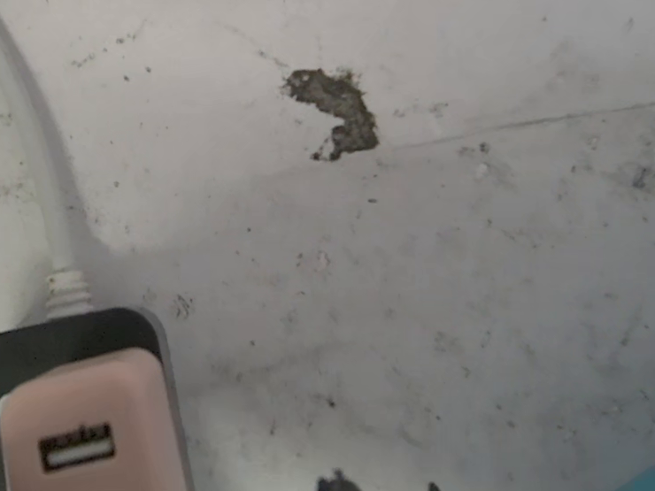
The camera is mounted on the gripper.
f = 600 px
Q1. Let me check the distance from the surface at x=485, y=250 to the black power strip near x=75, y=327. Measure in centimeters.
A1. I'd say 12.0 cm.

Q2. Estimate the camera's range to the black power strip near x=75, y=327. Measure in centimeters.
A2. It's about 13.9 cm away.

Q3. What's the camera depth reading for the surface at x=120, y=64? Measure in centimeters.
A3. I'd estimate 17.9 cm.

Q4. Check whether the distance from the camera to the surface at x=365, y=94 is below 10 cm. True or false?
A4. false

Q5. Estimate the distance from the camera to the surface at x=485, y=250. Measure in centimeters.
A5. It's 19.7 cm away.

